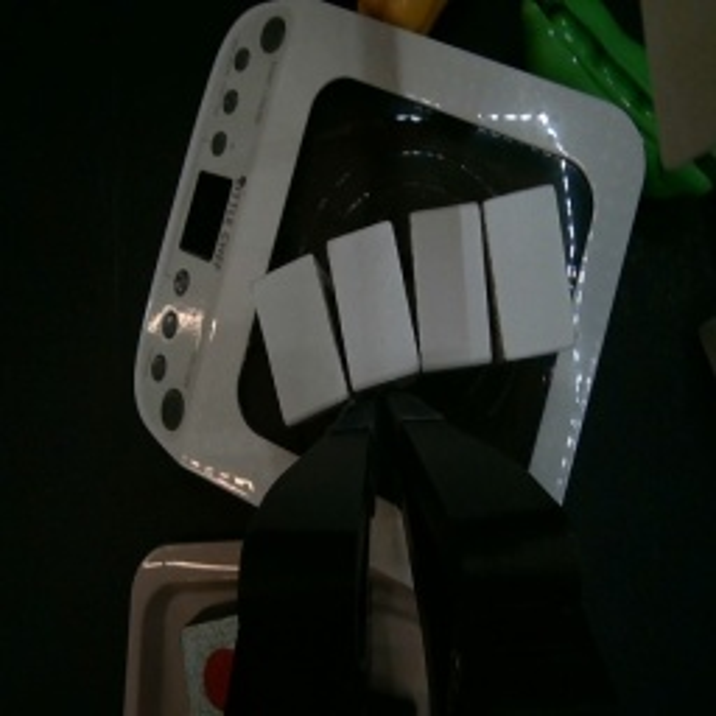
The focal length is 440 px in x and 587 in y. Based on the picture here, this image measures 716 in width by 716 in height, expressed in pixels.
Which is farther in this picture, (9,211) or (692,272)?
(9,211)

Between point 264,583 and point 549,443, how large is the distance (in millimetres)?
121

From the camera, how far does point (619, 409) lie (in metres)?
0.185

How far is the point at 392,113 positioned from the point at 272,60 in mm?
52

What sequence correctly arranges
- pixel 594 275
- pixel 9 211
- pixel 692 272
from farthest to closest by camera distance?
1. pixel 9 211
2. pixel 692 272
3. pixel 594 275

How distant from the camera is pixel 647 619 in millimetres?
178

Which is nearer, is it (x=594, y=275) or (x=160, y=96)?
(x=594, y=275)

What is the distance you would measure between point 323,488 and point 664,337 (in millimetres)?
170

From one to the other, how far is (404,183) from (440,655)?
0.123 m

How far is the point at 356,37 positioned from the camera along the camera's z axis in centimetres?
17.1

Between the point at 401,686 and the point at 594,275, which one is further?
the point at 401,686

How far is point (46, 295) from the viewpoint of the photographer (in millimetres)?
214

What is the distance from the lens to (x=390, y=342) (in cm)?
13.6

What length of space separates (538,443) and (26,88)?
0.897ft

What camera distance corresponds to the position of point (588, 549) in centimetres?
18.2

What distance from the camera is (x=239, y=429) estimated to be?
0.171 m

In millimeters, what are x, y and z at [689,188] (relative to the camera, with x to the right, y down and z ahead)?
(125, -48, 165)

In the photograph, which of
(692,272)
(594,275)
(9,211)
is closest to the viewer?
(594,275)

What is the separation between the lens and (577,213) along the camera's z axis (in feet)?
0.527

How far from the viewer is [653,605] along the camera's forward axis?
0.179 m

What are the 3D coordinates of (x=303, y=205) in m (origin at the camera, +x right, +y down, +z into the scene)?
(-0.023, -0.045, 0.173)

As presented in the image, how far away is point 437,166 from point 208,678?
17.8 cm

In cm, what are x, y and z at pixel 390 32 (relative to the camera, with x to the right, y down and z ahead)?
(1.1, -9.4, 16.9)
